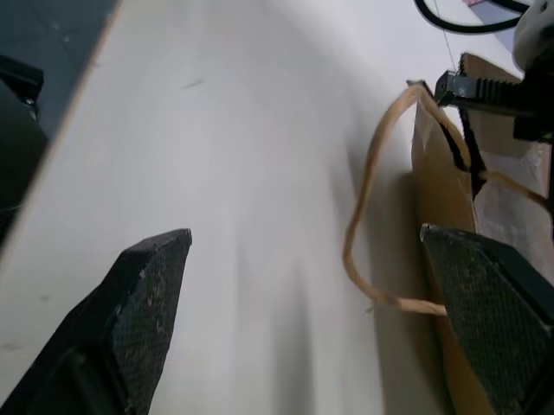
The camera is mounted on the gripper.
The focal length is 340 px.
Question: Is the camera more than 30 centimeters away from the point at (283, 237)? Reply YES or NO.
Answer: NO.

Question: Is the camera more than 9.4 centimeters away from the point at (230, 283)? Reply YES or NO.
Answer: YES.

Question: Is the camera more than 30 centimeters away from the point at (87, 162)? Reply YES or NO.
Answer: NO.

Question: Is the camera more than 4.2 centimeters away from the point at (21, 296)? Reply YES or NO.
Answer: YES.

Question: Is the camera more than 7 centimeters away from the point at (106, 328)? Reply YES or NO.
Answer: NO.

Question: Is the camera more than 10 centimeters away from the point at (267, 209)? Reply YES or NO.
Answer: YES.

